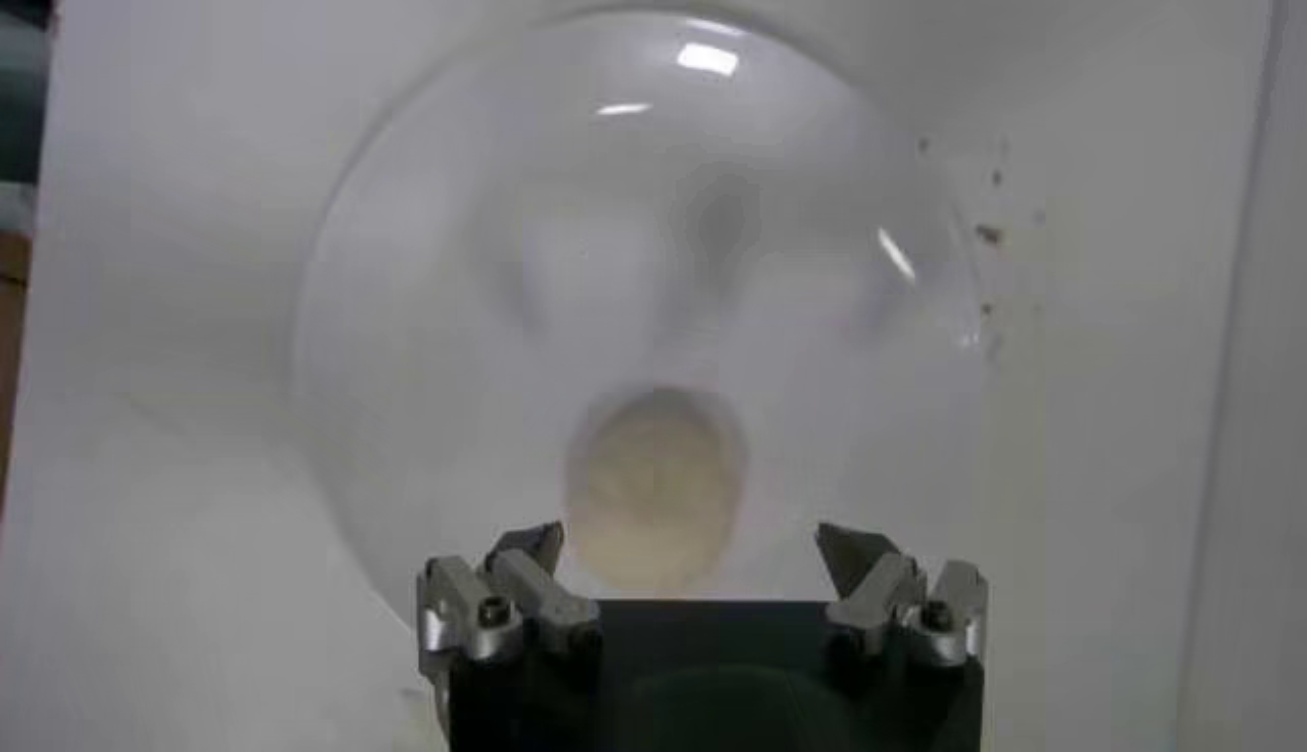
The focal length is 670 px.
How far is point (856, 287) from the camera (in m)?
0.331
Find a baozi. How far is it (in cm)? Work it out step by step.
Position in the image: (654, 481)
Edge pixels: (568, 489), (742, 489)
Size in pixels = 742 − 568 = 174 px
Physical size ≈ 8.5 cm
Distance = focal length × physical size ÷ size in pixels = 670 × 8.5 ÷ 174 = 32.7 cm
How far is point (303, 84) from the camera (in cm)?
30.3
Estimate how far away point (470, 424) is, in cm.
31.3
